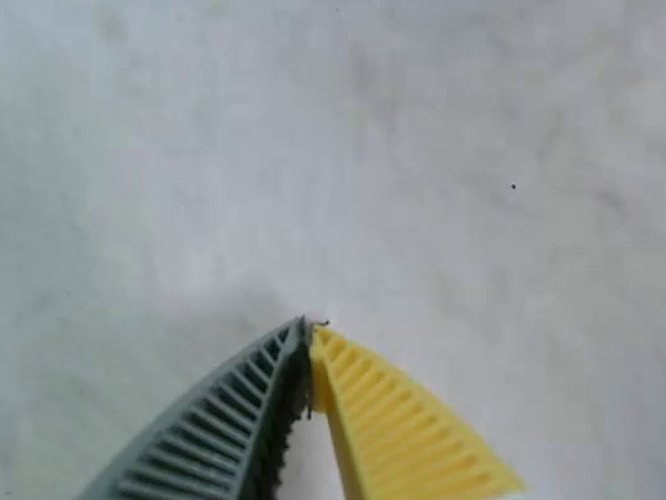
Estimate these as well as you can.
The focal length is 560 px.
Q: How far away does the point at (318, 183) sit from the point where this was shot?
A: About 13.6 cm
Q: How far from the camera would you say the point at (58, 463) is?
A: About 13.7 cm
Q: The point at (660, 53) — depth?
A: About 13.1 cm
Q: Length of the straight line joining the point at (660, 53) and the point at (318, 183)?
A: About 8.6 cm
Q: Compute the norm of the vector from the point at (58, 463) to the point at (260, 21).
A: About 11.8 cm
